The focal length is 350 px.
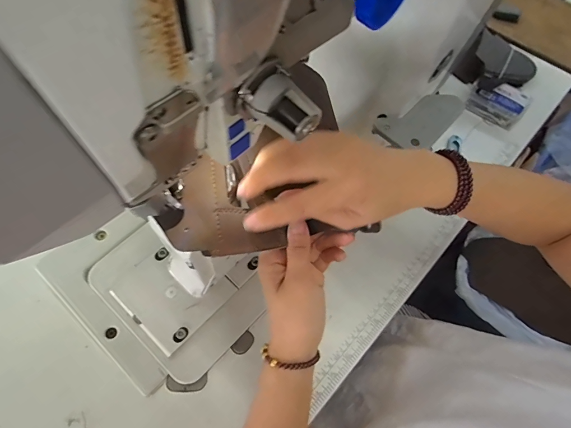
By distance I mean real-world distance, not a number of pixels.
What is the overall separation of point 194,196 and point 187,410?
0.244 m

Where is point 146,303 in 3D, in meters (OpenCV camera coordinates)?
(-0.152, 0.099, 0.399)

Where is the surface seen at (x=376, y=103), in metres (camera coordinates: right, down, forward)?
(0.109, -0.132, 0.417)

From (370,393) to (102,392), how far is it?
29.7 centimetres

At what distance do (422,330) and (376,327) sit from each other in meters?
0.068

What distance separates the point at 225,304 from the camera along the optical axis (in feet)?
1.337

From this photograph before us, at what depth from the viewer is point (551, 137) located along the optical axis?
73.7 centimetres

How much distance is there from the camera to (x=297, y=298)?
27.3 cm

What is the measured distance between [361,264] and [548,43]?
55.3cm

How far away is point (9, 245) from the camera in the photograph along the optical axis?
122mm

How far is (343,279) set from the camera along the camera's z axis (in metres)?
0.430

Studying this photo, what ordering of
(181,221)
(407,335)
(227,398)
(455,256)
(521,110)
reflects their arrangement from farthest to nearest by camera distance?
(455,256)
(521,110)
(407,335)
(227,398)
(181,221)

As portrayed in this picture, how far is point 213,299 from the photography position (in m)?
0.405

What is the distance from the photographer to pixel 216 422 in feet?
1.195

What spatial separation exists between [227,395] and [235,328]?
69 mm

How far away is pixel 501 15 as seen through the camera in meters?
0.644

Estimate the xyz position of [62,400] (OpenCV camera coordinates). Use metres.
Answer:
(-0.229, 0.192, 0.378)

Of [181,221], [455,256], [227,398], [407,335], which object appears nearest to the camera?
[181,221]

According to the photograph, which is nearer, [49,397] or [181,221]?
[181,221]

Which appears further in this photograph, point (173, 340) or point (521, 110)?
point (521, 110)

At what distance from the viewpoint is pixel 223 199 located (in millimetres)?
263

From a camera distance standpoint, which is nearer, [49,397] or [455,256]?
[49,397]

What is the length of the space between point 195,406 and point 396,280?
26.5 centimetres
